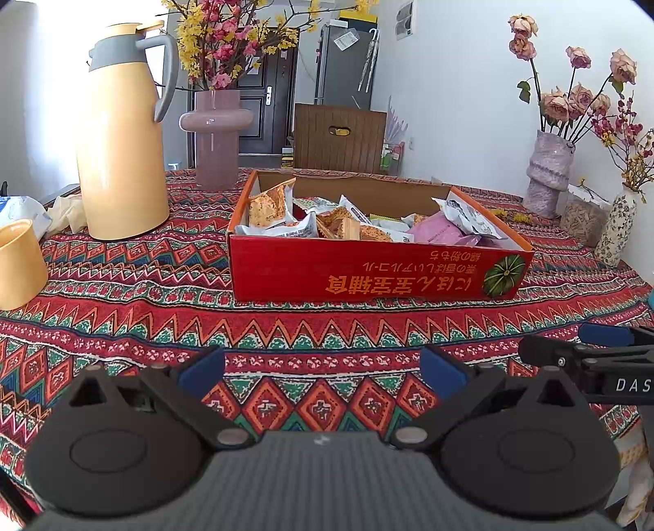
Operator: Guess how far the spot at (143,161) is from the lens.
[1] 130 millimetres
[2] 343 millimetres
[3] 80 millimetres
[4] 211 millimetres
Robot: [2] 343 millimetres
Operator: What's the distance to the spot at (324,108) from the camera position?
[1] 1179 millimetres
[2] 2354 millimetres
Robot: [1] 1179 millimetres
Operator: If I'm looking through this camera, how far away is the spot at (160,253)?
[1] 330 millimetres
[2] 225 millimetres
Robot: [1] 330 millimetres
